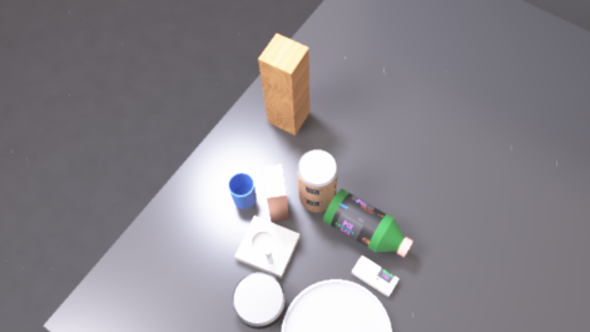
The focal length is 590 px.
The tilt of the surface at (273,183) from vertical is 90 deg.
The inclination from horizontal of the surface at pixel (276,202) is 89 deg.
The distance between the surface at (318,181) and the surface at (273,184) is 7.2 cm.
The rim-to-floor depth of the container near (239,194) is 5.3 cm.
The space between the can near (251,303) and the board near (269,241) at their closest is 0.8 cm.
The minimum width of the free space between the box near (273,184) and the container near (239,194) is 1.8 cm.
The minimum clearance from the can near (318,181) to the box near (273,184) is 2.3 cm.
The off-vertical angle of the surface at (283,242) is 90 deg.
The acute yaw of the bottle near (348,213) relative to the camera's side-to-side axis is 33 deg.
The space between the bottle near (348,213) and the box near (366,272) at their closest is 1.7 cm.
